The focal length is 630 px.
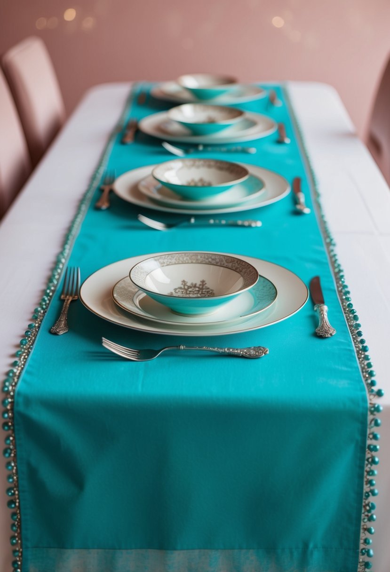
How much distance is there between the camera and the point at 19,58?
2.02 meters

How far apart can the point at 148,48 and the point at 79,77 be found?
40 centimetres

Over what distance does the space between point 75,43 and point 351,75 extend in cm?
143

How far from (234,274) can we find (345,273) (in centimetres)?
21

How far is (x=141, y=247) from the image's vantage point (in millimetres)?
1003

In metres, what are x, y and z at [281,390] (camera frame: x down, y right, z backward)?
(0.11, 0.09, -0.64)

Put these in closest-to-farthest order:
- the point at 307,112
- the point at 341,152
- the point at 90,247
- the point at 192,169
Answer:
the point at 90,247, the point at 192,169, the point at 341,152, the point at 307,112

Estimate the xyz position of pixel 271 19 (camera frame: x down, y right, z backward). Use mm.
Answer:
(-1317, 377, -3123)

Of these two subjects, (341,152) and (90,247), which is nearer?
(90,247)

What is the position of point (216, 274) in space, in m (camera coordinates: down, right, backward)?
(-0.01, 0.03, -0.80)

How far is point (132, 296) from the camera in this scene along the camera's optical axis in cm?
77

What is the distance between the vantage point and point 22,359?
699mm

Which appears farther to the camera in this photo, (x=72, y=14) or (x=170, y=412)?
(x=72, y=14)

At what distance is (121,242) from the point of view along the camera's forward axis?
102 cm

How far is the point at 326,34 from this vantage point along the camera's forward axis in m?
3.16

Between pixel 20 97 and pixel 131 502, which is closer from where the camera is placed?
pixel 131 502

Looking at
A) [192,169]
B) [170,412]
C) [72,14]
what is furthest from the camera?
[72,14]

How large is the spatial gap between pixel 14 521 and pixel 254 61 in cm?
296

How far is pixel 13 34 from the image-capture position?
3211 mm

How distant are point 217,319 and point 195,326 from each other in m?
0.04

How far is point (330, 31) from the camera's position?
10.4 feet

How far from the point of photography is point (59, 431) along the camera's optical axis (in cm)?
65

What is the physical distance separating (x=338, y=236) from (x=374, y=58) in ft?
8.32
